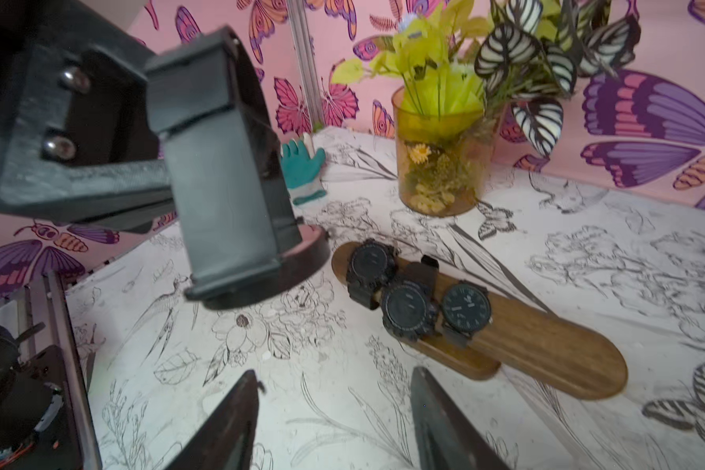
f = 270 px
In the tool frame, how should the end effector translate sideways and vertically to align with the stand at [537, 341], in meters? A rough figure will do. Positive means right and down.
0.16, 0.08
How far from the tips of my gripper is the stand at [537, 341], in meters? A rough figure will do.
0.20
